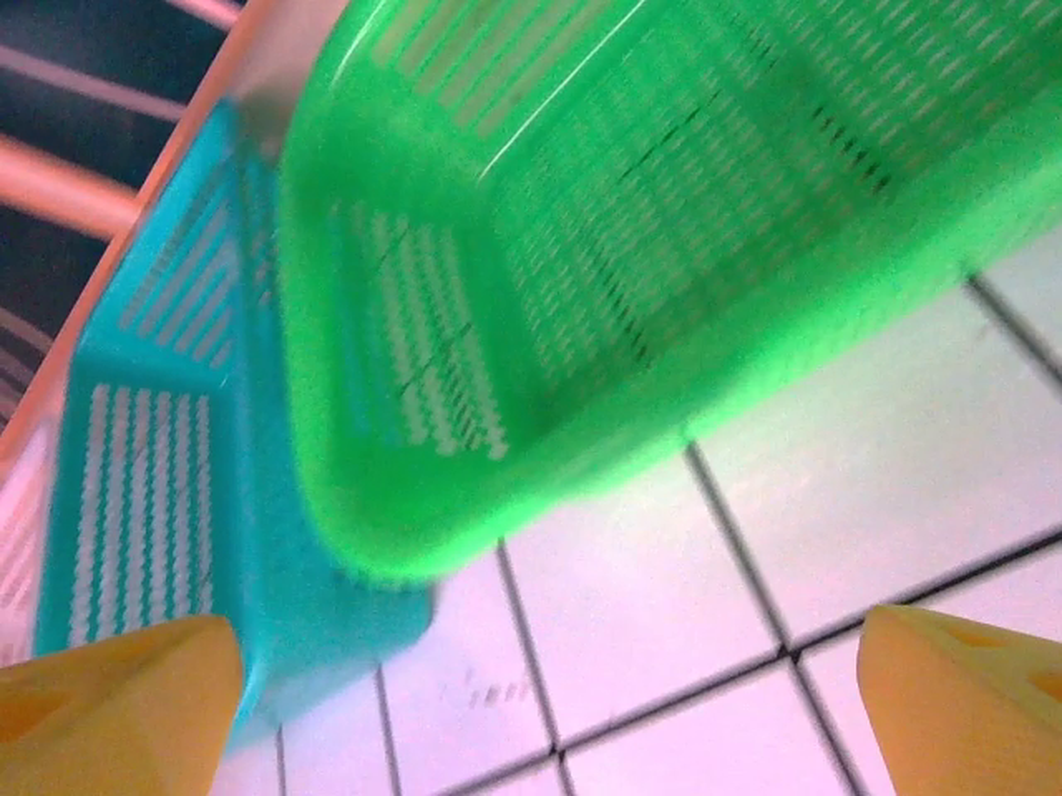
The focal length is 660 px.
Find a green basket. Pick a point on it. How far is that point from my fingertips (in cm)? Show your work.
Where the fingertips would meet: pixel (545, 646), depth: about 9.3 cm
Green basket: pixel (581, 224), depth: about 29.8 cm
Ahead = object depth - fingertip depth = 29.8 - 9.3 = 20.5 cm
Right of the fingertips: about 2.1 cm
Down from the fingertips: about -11.6 cm
Distance = sqrt(ahead^2 + right^2 + down^2) = sqrt(20.5^2 + 2.1^2 + (-11.6)^2) = 23.6 cm
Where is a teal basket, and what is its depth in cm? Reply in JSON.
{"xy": [178, 521], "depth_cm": 45.0}
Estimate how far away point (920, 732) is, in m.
0.080
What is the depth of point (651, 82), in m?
0.286
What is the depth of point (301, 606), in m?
0.231
